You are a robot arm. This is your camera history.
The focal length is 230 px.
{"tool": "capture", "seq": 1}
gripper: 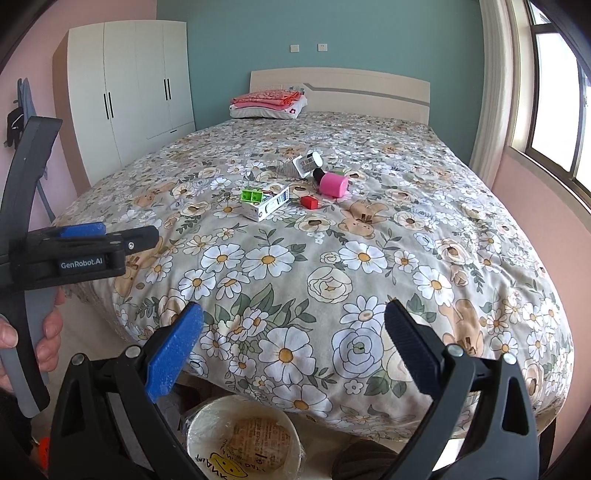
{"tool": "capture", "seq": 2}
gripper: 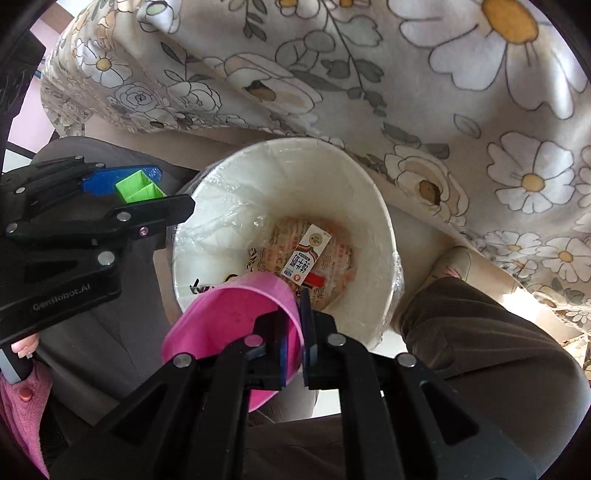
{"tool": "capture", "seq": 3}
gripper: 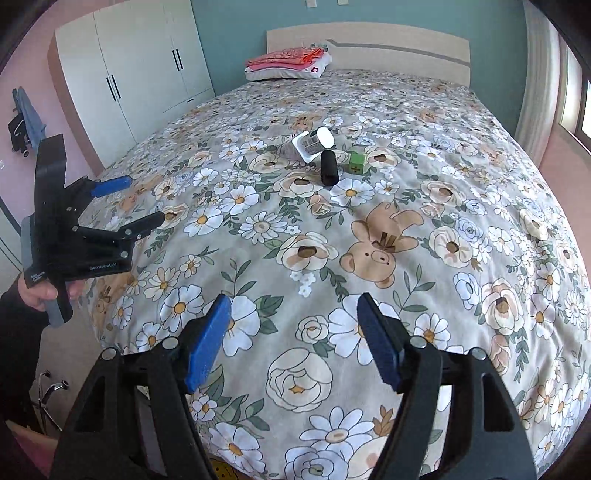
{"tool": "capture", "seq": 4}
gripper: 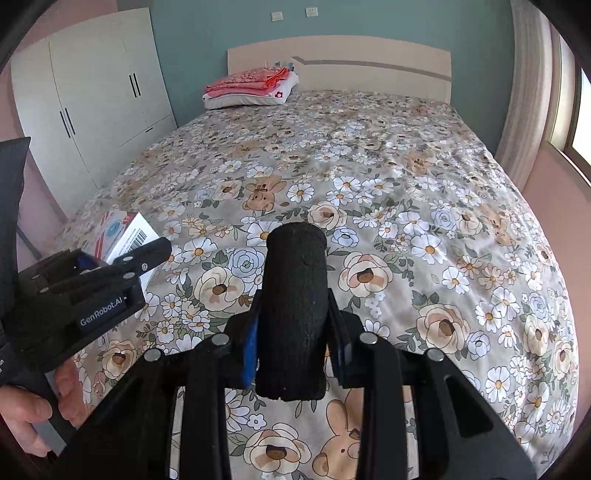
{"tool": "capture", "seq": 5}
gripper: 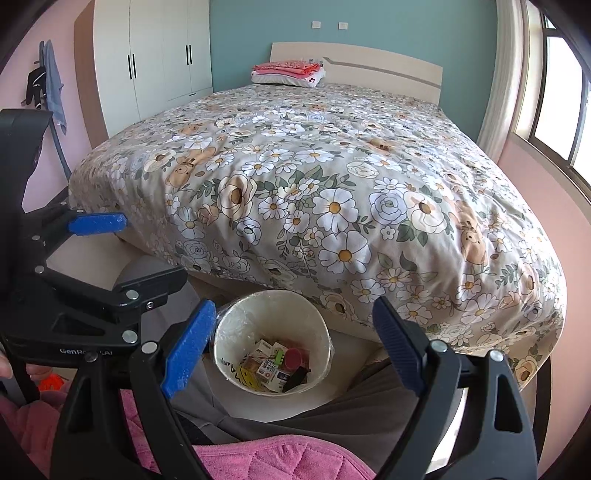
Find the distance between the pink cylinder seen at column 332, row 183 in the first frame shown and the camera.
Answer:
About 54.2 cm from the camera.
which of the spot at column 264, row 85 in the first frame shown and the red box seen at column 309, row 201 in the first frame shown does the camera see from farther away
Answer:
The spot at column 264, row 85 in the first frame shown, it's more distant.
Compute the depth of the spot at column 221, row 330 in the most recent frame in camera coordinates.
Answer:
The camera is 45.5 cm from the spot at column 221, row 330 in the most recent frame.
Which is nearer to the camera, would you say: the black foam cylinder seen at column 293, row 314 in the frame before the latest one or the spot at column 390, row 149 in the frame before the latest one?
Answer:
The black foam cylinder seen at column 293, row 314 in the frame before the latest one is closest.
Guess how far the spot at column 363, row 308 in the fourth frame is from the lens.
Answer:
It's about 32.2 cm away.
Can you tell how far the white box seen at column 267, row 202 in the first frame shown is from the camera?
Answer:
I'd estimate 47.2 cm.
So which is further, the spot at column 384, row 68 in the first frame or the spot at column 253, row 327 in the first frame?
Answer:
The spot at column 384, row 68 in the first frame is farther.
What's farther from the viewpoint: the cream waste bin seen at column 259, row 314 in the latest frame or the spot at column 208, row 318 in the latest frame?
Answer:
My answer is the cream waste bin seen at column 259, row 314 in the latest frame.
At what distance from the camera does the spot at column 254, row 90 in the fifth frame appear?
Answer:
150.3 cm, roughly.
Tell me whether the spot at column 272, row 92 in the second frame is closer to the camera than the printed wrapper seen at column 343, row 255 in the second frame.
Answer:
Yes
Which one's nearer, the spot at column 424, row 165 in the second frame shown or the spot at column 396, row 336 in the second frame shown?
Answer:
The closer one is the spot at column 424, row 165 in the second frame shown.
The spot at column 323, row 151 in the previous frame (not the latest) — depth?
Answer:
It's about 69.8 cm away.
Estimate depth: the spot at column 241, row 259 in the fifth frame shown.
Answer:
About 46.4 cm from the camera.
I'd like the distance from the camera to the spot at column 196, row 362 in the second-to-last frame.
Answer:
I'd estimate 6.3 cm.
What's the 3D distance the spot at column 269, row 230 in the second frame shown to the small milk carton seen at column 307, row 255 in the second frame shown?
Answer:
Around 9.0 cm.
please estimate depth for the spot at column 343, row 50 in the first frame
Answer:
Depth: 150.0 cm.
